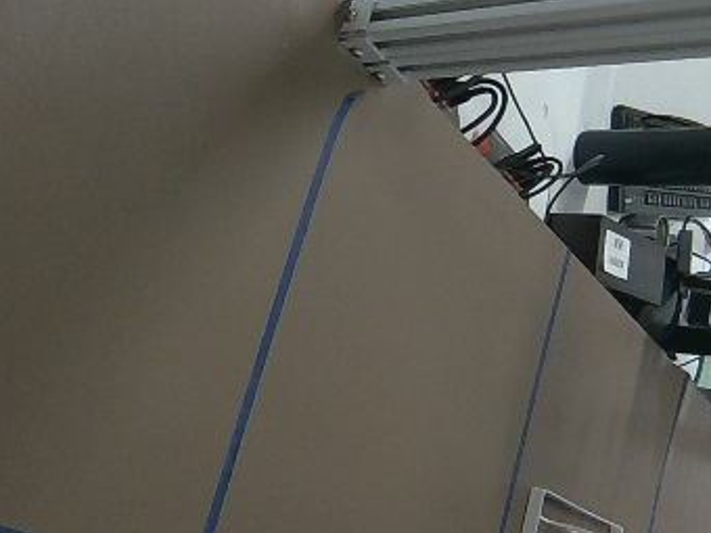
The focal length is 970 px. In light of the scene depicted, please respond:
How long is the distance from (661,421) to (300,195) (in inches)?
30.61

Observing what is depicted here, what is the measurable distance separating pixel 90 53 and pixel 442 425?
457 millimetres

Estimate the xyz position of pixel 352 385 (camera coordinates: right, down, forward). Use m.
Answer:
(-0.003, 0.087, 0.717)

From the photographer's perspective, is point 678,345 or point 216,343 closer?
point 216,343

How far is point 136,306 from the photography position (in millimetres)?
544

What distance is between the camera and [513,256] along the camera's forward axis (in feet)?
2.99

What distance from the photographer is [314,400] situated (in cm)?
68.1

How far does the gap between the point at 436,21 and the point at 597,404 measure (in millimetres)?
593

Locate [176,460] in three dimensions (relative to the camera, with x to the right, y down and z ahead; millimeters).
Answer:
(-107, 116, 577)

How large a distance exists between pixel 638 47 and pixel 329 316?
0.888 feet

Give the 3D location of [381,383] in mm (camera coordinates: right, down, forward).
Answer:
(19, 89, 748)

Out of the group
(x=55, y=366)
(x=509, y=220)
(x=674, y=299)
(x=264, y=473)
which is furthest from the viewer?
(x=674, y=299)

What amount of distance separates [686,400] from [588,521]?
331 mm

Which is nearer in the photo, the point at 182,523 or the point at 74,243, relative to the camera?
the point at 74,243

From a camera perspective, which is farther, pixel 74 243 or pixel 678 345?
pixel 678 345

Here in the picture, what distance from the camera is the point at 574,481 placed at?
105.4 cm

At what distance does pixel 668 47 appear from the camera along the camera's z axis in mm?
574

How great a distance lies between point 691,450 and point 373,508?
0.75m

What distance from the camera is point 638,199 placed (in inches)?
55.22

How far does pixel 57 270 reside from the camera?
49.8 cm

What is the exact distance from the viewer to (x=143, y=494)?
0.56 metres

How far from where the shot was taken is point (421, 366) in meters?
0.79

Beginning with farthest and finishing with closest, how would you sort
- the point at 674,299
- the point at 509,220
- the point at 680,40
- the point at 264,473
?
the point at 674,299
the point at 509,220
the point at 264,473
the point at 680,40
